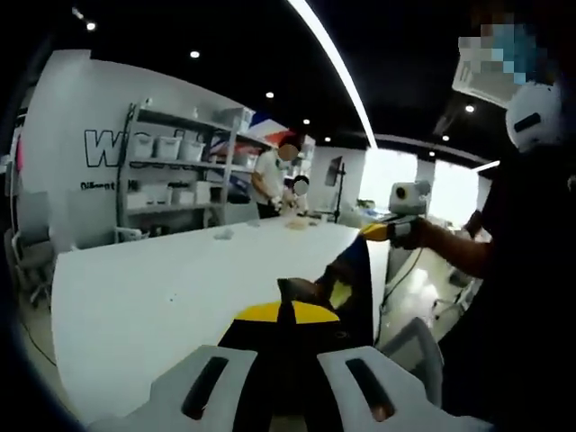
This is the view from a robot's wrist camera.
i need the depth for point (206, 183)
a: 1.9 ft
b: 4.0 ft
c: 8.2 ft
c: 8.2 ft
i need the depth for point (214, 176)
a: 10.3 ft
b: 20.5 ft
a: 10.3 ft
i need the depth for point (376, 314)
a: 3.1 ft
b: 1.9 ft
b: 1.9 ft
